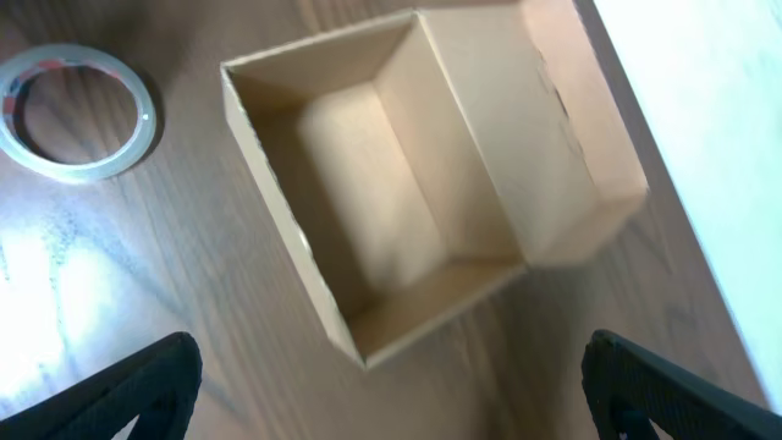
Fingers up or down in cam image for the tape roll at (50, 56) = up
the tape roll left/right of gripper = left
axial distance tip to the tape roll (mm) = 226
